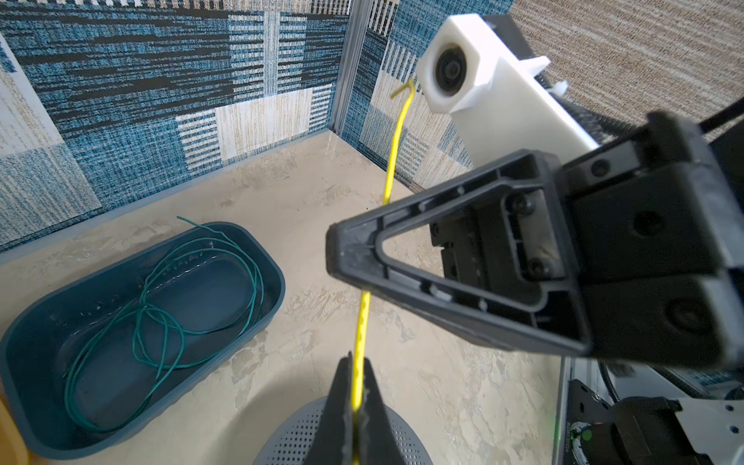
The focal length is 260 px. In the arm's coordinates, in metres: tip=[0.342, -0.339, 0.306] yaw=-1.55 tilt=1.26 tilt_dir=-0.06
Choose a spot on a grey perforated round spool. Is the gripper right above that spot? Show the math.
Grey perforated round spool: pixel (285, 449)
Going straight down, the gripper lands at: (292, 462)
Gap right in the picture ≈ -0.013 m
Gap up in the picture ≈ 0.003 m
Picture right, in the arm's axes = (cos(yaw), sin(yaw)) = (cos(-1.55), sin(-1.55)) = (0.021, -1.000)
Picture up, in the arm's axes = (-sin(yaw), cos(yaw)) = (1.000, 0.021)
Move = gap right × picture right + gap up × picture up = -0.013 × (0.021, -1.000) + 0.003 × (1.000, 0.021) = (0.003, 0.013) m
New position = tip + move = (0.342, -0.339) + (0.003, 0.013) = (0.345, -0.326) m
Distance to move = √(0.003² + 0.013²) = 0.013 m
Lined up (within 0.02 m)? 0.013 < 0.02, so yes
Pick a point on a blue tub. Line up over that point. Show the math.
Blue tub: pixel (205, 296)
Going straight down, the gripper lands at: (292, 462)
Gap right in the picture ≈ -0.151 m
Gap up in the picture ≈ 0.167 m
Picture right, in the arm's axes = (cos(yaw), sin(yaw)) = (cos(-1.55), sin(-1.55)) = (0.021, -1.000)
Picture up, in the arm's axes = (-sin(yaw), cos(yaw)) = (1.000, 0.021)
Move = gap right × picture right + gap up × picture up = -0.151 × (0.021, -1.000) + 0.167 × (1.000, 0.021) = (0.164, 0.155) m
New position = tip + move = (0.342, -0.339) + (0.164, 0.155) = (0.506, -0.184) m
Distance to move = √(0.164² + 0.155²) = 0.226 m
Already lined up (within 0.02 m)? 0.226 ≥ 0.02, so no
